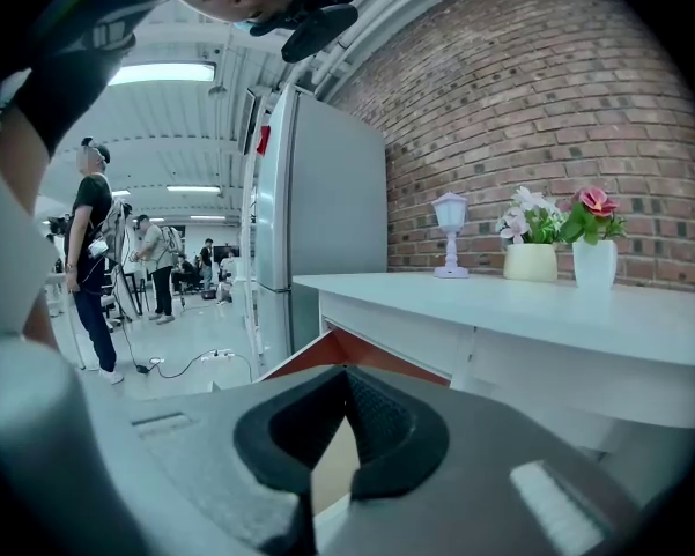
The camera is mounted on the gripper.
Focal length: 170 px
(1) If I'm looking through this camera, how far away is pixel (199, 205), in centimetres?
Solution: 289.2cm
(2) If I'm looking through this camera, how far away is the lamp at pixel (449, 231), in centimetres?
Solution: 33.1cm
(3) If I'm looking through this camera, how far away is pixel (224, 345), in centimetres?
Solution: 135.5cm
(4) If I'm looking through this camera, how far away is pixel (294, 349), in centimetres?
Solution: 58.0cm
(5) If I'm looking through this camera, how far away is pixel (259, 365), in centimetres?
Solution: 96.7cm
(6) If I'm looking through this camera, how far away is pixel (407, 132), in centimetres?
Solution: 74.5cm
